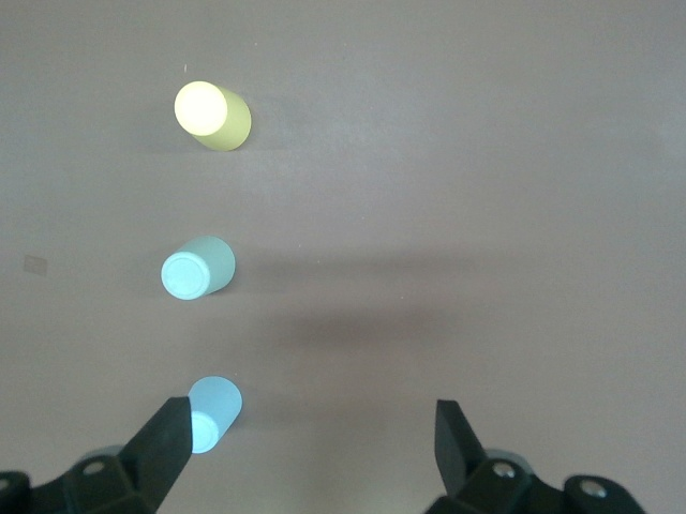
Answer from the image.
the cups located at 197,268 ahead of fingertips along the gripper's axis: 31.0 cm
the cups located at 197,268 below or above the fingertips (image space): Above
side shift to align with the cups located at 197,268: Left: 15.4 cm
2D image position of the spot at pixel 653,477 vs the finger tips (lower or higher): Lower
